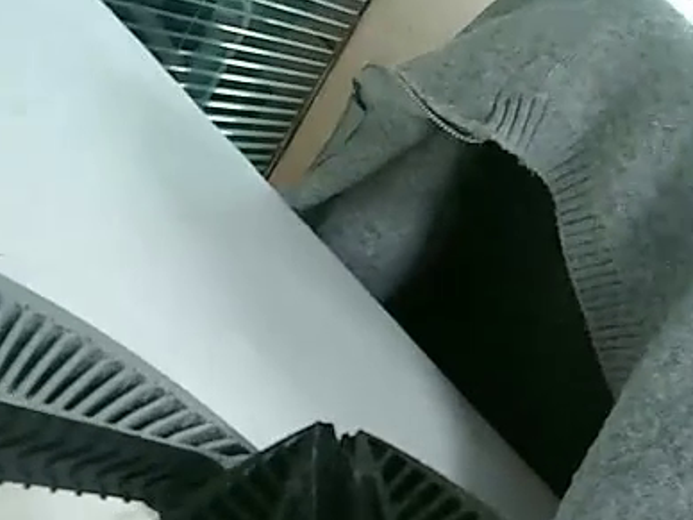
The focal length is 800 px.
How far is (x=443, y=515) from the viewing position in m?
0.099

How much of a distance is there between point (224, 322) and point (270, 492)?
0.287m

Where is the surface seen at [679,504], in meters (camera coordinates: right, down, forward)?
(0.138, 0.101, 0.322)

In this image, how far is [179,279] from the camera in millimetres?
393

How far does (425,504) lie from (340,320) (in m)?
0.347

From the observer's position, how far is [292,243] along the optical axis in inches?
18.90

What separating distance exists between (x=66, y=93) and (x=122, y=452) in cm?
37.4

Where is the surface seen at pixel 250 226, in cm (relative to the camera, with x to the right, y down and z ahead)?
(-5.5, -1.9, 46.7)

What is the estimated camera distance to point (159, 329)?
1.179 feet

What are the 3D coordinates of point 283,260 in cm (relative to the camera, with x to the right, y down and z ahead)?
(-3.6, 0.0, 46.1)

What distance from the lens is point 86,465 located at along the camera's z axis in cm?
12.2

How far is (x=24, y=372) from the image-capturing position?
115 mm

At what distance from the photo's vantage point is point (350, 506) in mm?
113

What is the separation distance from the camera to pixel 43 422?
0.115 meters

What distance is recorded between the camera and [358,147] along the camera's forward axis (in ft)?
1.741
